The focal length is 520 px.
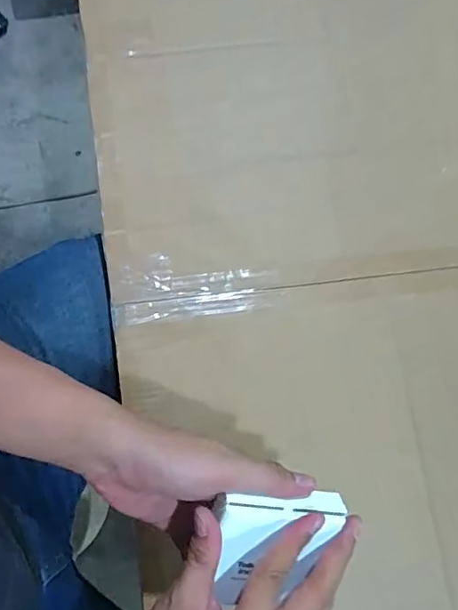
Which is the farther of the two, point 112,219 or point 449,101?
point 449,101

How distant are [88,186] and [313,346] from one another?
969mm

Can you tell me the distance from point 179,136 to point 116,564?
0.90 metres

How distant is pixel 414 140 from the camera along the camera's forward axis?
0.60 meters

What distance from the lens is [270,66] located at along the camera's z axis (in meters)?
0.59

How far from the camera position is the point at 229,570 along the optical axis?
1.118 feet

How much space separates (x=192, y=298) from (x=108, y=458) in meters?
0.22

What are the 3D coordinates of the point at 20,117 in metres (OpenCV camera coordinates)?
(-0.539, -0.470, 1.321)

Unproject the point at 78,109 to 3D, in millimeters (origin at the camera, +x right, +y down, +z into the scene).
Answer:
(-390, -488, 1335)

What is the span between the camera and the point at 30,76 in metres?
1.35

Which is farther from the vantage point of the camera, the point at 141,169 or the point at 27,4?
the point at 27,4

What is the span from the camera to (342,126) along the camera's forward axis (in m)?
0.59

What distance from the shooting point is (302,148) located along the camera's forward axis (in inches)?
22.65

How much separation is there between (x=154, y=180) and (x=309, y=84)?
0.20 meters

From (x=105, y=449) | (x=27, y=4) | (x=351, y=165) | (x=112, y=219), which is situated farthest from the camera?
(x=27, y=4)

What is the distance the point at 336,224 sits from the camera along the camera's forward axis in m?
0.56

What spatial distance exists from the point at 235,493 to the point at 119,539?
86.8 cm

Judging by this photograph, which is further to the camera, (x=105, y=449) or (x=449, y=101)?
(x=449, y=101)

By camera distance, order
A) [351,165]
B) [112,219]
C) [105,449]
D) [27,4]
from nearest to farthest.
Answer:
[105,449], [112,219], [351,165], [27,4]

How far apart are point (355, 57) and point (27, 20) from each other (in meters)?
1.14

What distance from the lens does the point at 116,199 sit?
518 millimetres

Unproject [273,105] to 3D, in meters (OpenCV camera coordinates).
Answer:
(0.042, -0.207, 0.580)

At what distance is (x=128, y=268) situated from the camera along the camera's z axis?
0.50 metres
